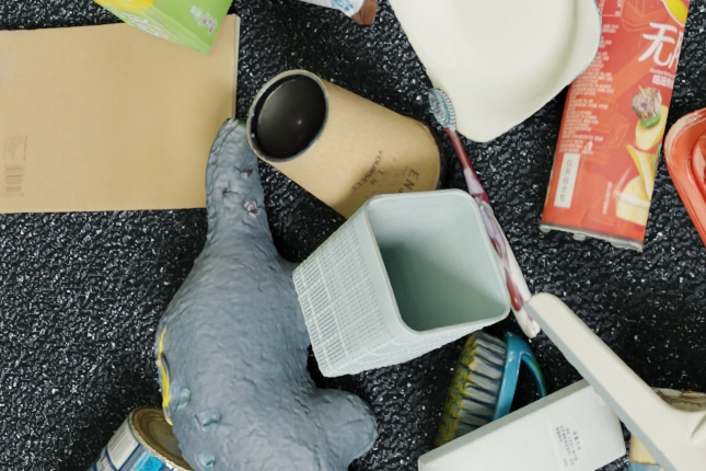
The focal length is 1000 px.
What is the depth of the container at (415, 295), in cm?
64.9
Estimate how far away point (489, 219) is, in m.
0.69
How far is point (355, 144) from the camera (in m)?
0.62
